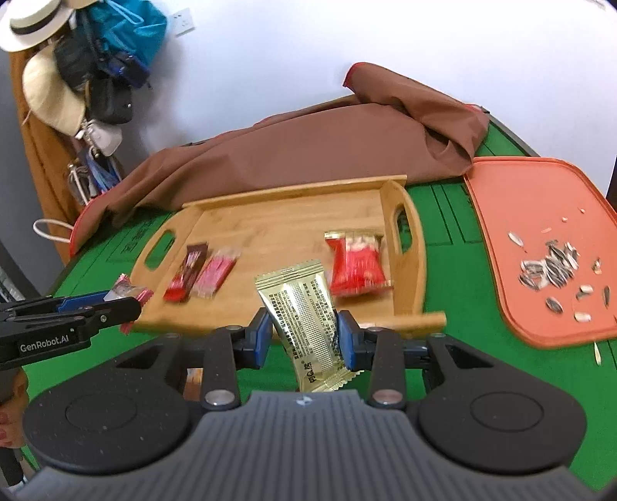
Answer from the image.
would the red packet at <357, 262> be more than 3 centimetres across Yes
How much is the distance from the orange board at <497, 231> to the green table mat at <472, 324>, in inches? Approximately 6 inches
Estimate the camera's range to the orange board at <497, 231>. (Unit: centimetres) Approximately 30 centimetres
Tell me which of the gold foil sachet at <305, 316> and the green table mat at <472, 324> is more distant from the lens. The green table mat
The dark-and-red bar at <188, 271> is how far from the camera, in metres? Approximately 0.34 metres
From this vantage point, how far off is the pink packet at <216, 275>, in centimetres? Approximately 33 centimetres
